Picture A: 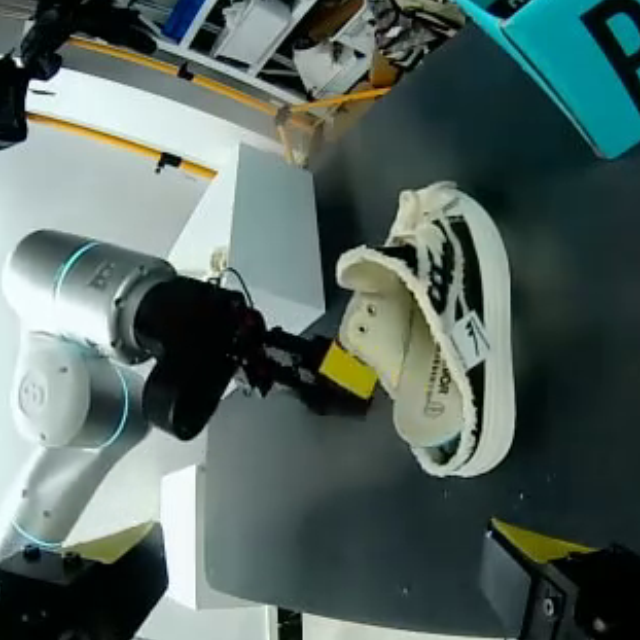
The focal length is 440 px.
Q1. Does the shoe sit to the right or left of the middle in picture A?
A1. Right

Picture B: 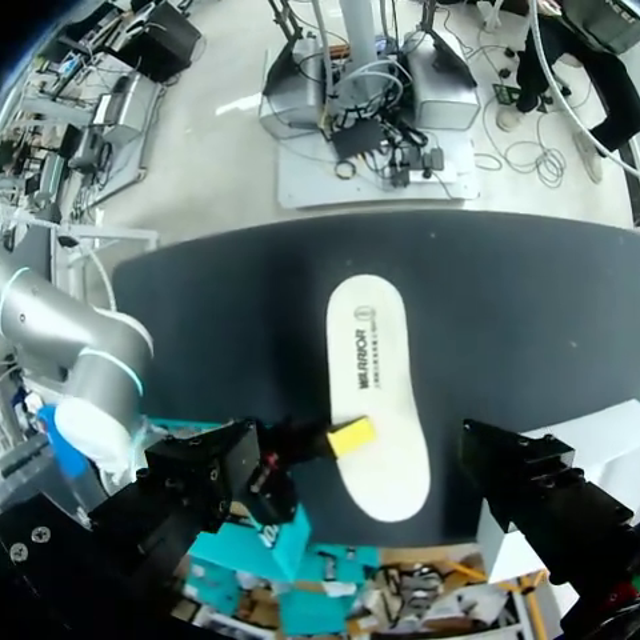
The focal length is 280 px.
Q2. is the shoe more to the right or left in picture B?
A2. Right

